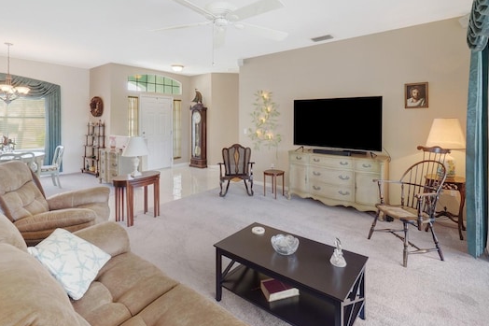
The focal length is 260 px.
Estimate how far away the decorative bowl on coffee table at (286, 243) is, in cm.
189.7
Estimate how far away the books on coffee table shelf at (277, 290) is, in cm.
176.7
